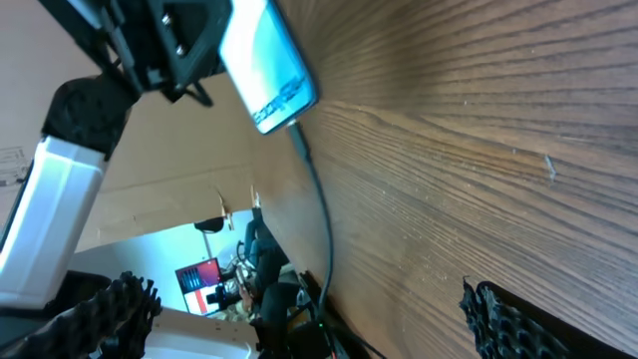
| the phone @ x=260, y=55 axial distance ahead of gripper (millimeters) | 127 |
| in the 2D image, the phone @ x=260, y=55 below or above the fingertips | above |
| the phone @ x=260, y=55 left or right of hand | left |
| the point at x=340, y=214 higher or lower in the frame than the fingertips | higher |
